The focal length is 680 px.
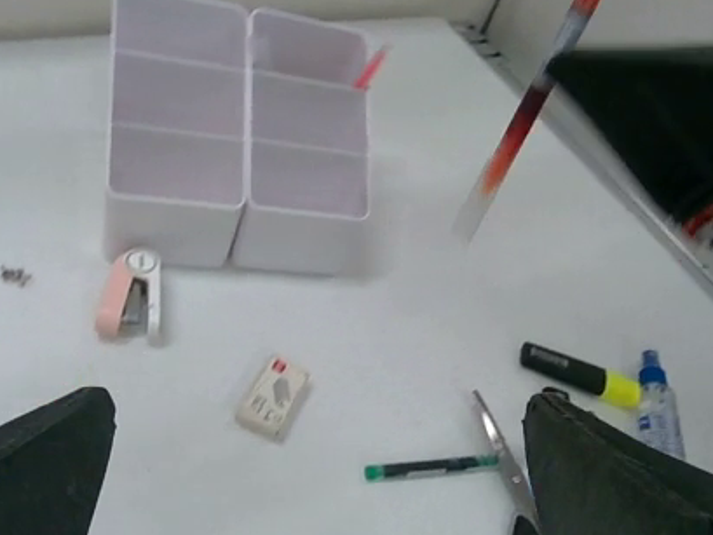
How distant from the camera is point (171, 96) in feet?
1.667

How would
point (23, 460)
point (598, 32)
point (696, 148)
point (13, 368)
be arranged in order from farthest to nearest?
point (598, 32), point (13, 368), point (696, 148), point (23, 460)

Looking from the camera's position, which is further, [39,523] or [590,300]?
[590,300]

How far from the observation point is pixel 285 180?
528 mm

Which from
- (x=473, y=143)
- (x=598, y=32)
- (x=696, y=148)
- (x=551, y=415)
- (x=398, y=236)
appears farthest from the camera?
(x=598, y=32)

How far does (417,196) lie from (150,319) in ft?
1.003

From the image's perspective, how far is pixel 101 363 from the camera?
1.455ft

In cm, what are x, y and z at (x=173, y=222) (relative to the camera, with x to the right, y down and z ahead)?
(-12.8, -3.1, 47.6)

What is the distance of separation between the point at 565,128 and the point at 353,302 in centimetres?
43.7

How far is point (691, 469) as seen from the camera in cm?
9.7

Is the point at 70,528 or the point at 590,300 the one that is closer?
the point at 70,528

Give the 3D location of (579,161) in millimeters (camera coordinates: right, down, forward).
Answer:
(255, -120, 797)

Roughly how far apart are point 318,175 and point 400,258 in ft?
0.376

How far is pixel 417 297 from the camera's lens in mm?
575

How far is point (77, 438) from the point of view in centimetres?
12.7

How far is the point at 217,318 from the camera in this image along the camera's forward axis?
0.496 m

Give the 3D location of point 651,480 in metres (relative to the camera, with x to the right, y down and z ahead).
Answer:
(0.040, 0.029, 0.092)

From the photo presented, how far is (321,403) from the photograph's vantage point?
479mm

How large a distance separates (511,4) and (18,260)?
2.413 feet

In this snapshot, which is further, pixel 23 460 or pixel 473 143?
pixel 473 143

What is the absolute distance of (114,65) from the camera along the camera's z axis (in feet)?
1.577

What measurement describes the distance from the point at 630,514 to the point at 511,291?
533 mm

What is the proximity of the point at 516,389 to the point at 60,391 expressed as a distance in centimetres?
34.0
